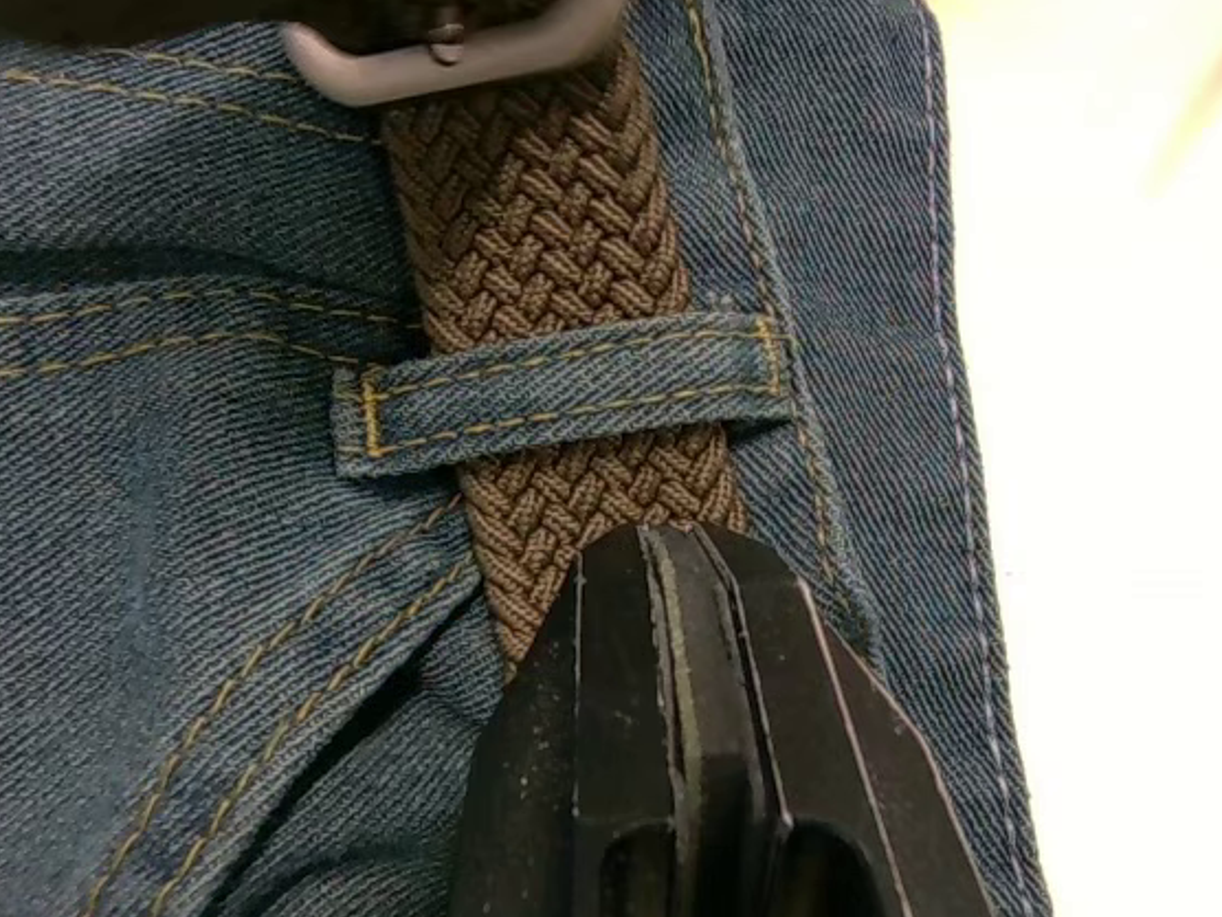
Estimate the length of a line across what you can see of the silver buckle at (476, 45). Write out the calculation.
Physical size ≈ 3.2 cm
Edges: (297, 69), (617, 27)
Apparent size = √((617 - 297)² + (69 - 27)²) = 323 px
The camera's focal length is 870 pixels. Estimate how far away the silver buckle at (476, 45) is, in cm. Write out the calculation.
Depth = focal length · physical size / apparent size = 870 · 3.2 / 323 = 8.6 cm
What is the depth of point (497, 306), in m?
0.095
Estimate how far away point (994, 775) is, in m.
0.100
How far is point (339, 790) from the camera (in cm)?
8.6
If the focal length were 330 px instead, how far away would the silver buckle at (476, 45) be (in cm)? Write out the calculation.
Depth = focal length · physical size / apparent size = 330 · 3.2 / 323 = 3.3 cm
